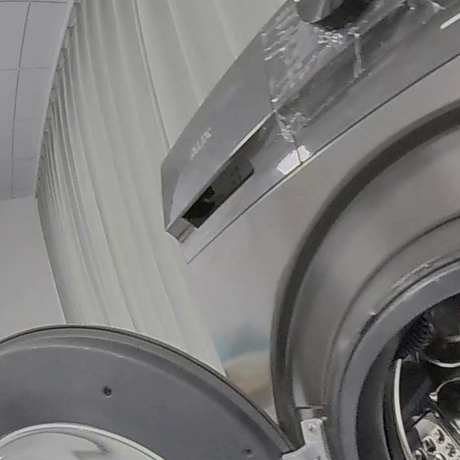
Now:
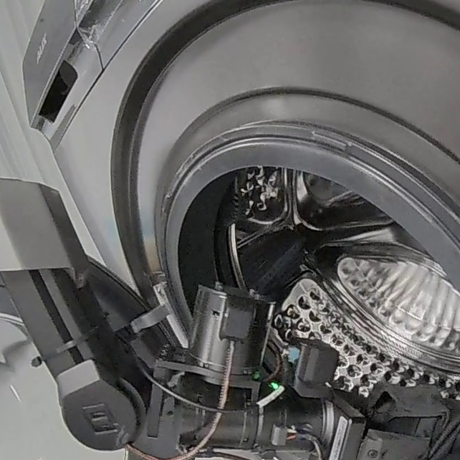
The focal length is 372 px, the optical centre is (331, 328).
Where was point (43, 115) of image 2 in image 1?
[187, 219]
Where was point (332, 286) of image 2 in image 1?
[458, 428]
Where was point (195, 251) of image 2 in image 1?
[375, 382]
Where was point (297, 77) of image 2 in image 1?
out of view
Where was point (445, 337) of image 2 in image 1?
out of view
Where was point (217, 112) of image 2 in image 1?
out of view
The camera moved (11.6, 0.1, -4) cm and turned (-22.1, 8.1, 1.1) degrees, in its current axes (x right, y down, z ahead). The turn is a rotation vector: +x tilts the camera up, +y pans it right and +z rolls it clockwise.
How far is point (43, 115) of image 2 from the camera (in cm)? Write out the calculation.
Same point in image 1: (187, 219)
Lens distortion: too large to triangulate
Estimated depth: about 29.7 cm
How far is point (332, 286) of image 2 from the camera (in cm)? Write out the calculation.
Same point in image 1: (458, 428)
Lens distortion: too large to triangulate
Estimated depth: about 62.6 cm
